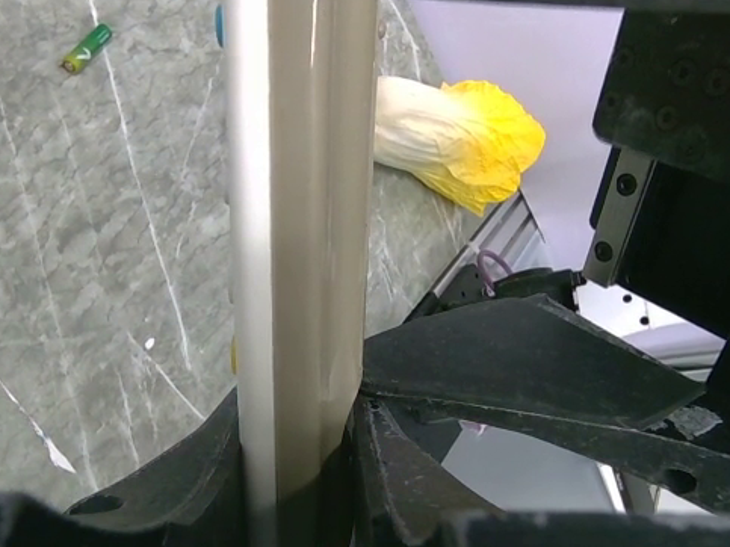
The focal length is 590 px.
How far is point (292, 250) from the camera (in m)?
0.086
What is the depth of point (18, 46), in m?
0.351
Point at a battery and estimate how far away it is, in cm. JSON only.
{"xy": [88, 49], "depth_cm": 37.6}
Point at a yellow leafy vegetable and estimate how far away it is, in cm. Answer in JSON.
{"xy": [464, 136], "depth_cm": 55.5}
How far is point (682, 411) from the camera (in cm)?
13.2
